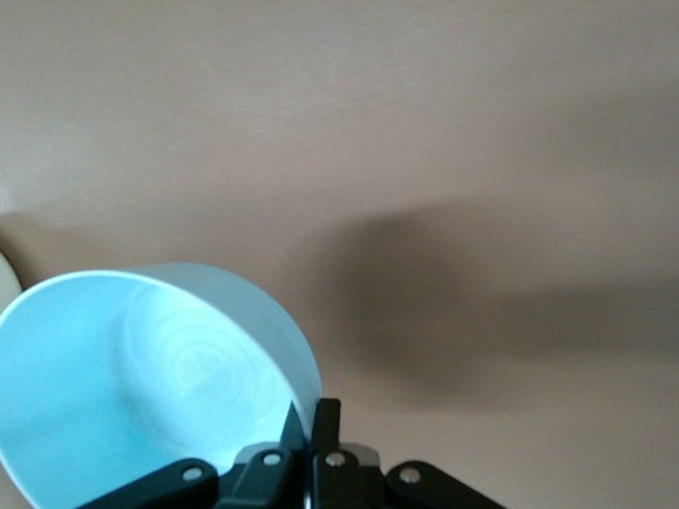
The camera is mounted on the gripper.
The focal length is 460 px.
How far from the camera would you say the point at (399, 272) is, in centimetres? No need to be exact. 25 cm
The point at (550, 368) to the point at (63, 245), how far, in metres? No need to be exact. 0.35 m
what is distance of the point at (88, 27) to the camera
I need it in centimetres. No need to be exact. 27 cm
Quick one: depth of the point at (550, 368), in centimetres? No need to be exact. 23 cm
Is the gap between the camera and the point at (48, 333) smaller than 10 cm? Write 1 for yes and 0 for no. 0
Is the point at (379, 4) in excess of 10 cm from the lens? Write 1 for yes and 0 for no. 1
